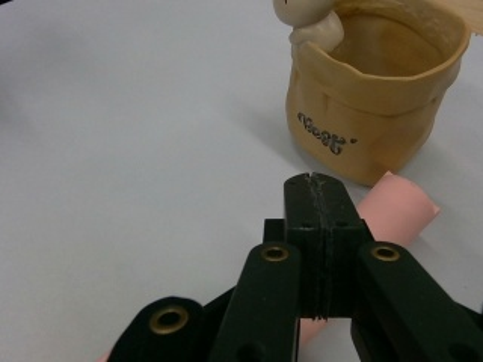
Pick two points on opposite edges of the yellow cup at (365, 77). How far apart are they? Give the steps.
Physical size ≈ 7.0 cm
Edge pixels: (299, 46), (436, 112)
Size in the image = √((436 − 299)² + (112 − 46)²) = 152 px
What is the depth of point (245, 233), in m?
0.178
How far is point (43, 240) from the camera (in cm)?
18.6
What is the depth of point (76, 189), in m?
0.205
